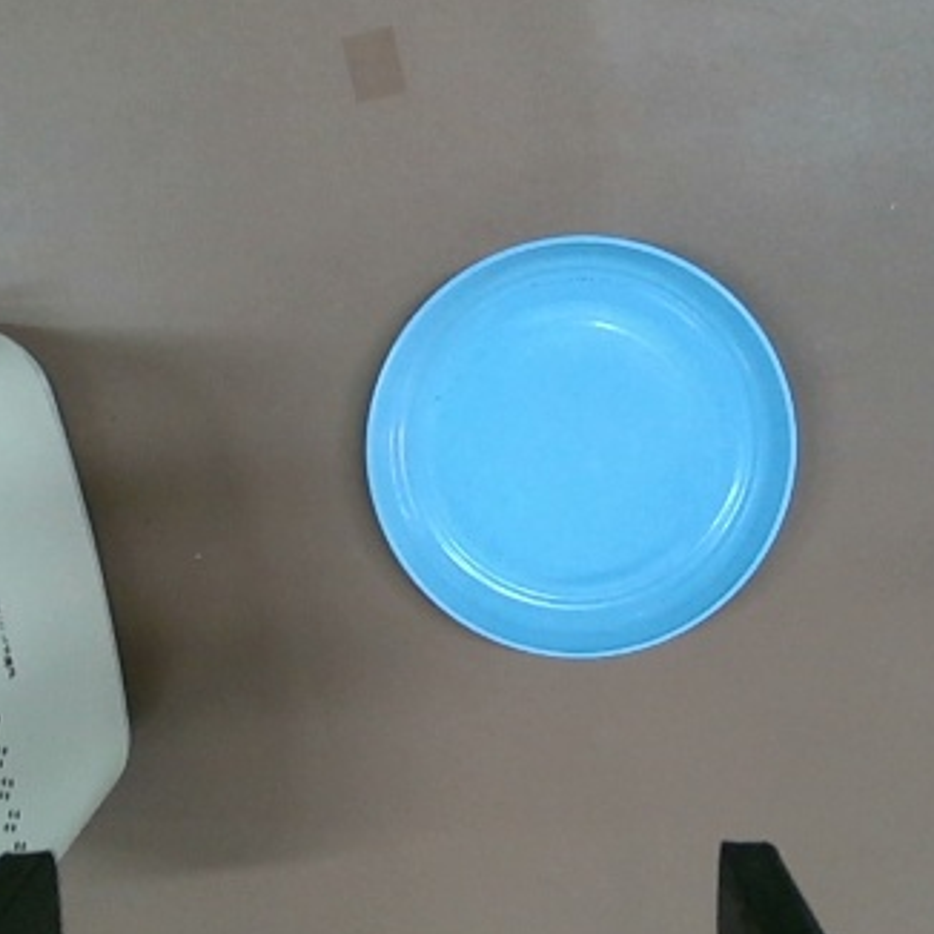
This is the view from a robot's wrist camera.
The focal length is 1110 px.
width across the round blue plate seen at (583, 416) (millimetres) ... 198
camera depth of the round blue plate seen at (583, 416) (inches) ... 21
